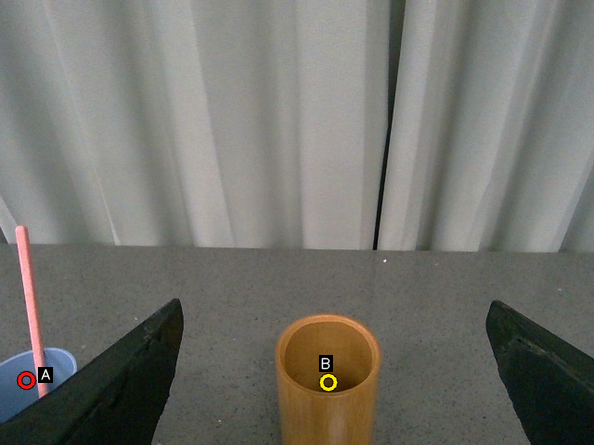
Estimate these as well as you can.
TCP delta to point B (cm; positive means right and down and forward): [1.9, 22.2, 14.5]
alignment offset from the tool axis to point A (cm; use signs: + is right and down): [-24.3, 20.3]
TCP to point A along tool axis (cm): 13.1
